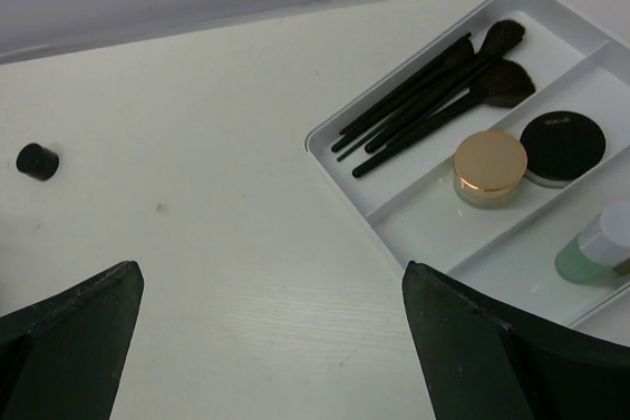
<question>Scanning the photo bottom row first and moving up, which gets encountered earlier, the gold lid near column 490, row 164 or the green bottle near column 590, row 250?</question>
<answer>the green bottle</answer>
<question>On the horizontal interval spanning the centers of the gold lid near column 490, row 164 and the green bottle near column 590, row 250, which end, left or right, is the green bottle near column 590, row 250 at?</question>
<answer>right</answer>
<question>Suppose the camera were aimed squarely at the green bottle near column 590, row 250. Which way, right or left, should it pan to center the gold lid near column 490, row 164?</question>
<answer>left</answer>
